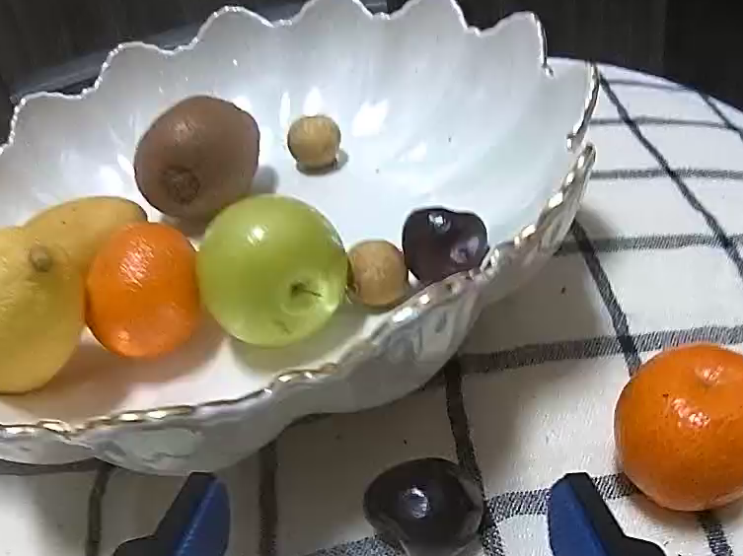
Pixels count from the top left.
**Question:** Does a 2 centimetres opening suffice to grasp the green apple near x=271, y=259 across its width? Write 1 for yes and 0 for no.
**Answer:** 0

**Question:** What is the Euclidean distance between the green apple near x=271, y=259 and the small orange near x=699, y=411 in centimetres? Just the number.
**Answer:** 12.6

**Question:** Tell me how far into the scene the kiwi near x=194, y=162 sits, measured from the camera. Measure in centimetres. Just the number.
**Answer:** 23.3

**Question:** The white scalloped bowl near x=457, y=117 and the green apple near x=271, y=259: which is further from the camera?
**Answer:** white scalloped bowl

